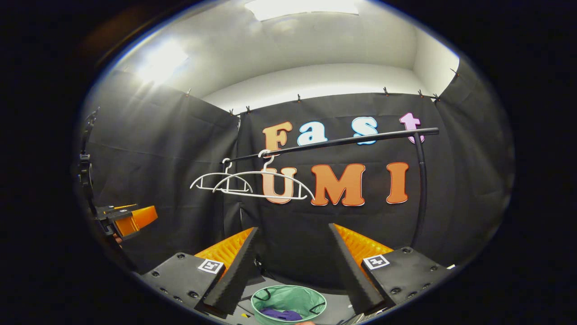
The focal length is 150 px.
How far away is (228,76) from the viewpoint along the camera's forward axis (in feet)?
6.613

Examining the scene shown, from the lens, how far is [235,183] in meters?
1.351

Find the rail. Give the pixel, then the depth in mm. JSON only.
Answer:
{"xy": [338, 141], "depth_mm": 370}

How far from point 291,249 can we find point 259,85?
106.04 inches

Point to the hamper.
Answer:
[289,299]

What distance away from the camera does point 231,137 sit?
1433mm

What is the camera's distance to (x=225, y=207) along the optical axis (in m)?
1.213

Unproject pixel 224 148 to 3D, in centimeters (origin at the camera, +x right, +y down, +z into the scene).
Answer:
(-65.8, -19.8, 134.0)

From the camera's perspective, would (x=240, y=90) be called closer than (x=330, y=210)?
No

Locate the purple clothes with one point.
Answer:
(275,313)

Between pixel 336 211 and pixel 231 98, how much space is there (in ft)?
8.645

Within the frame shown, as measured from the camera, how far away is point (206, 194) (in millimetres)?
1076

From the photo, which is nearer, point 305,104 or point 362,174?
point 362,174

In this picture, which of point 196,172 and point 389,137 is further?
point 196,172

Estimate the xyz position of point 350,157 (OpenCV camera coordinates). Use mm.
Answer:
(416, -68, 930)

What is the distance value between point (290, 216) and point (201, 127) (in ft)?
3.931

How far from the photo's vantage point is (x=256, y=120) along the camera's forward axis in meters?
1.439

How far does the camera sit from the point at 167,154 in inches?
32.41

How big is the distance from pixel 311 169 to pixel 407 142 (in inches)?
29.99

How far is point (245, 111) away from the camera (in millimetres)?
1571
